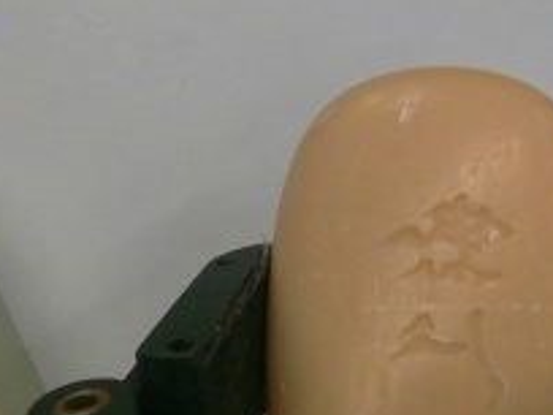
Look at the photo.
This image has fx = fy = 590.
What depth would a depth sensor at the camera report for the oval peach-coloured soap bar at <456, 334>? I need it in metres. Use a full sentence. The picture puts the oval peach-coloured soap bar at <456, 334> at a depth of 0.068 m.
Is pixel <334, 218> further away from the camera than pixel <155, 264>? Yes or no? no
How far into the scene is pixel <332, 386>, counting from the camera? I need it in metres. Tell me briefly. Pixel <332, 386> has a depth from the camera of 0.071 m.
